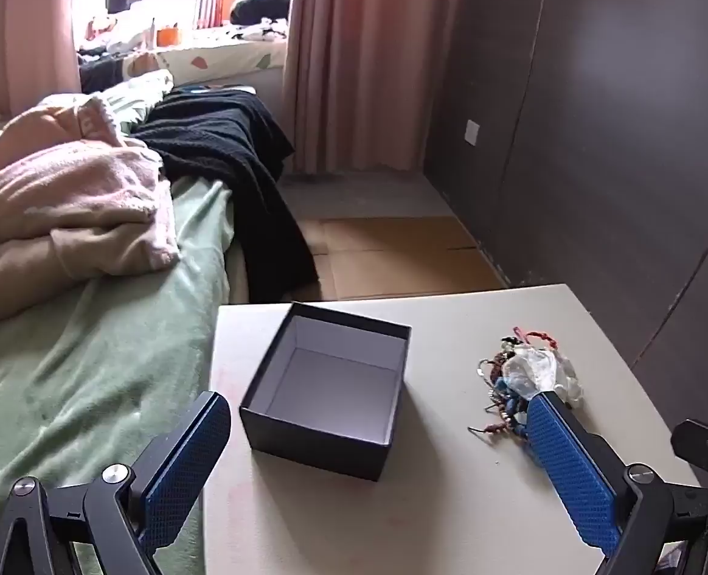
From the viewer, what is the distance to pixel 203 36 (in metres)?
1.569

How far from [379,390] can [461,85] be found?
140.1 cm

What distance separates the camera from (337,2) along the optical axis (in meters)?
1.136

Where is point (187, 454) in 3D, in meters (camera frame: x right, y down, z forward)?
(-0.042, 0.041, 0.080)

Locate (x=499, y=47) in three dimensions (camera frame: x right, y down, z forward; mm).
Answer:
(480, -818, 1013)

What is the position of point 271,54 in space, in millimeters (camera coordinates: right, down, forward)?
(-365, -986, 1345)

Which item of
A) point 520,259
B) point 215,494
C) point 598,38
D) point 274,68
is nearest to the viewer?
point 215,494

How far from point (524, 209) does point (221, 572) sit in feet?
3.677

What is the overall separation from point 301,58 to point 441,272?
3.268ft

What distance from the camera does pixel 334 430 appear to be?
28.2 cm

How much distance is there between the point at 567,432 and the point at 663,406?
2.510 feet

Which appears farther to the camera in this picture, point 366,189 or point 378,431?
point 366,189

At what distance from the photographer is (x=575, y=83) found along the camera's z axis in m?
0.727

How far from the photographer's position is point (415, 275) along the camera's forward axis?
1.162 m

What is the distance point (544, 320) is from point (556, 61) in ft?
2.695

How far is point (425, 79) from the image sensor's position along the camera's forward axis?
1.410 m

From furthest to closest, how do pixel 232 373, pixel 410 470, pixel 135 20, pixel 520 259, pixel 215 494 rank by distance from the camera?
1. pixel 135 20
2. pixel 520 259
3. pixel 232 373
4. pixel 410 470
5. pixel 215 494

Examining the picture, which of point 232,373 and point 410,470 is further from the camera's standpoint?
point 232,373

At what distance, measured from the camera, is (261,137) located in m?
1.051

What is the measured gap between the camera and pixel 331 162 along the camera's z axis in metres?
1.597

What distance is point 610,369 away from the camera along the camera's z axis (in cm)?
33.4

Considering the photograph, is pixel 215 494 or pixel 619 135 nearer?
pixel 215 494

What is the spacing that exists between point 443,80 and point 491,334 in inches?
57.73
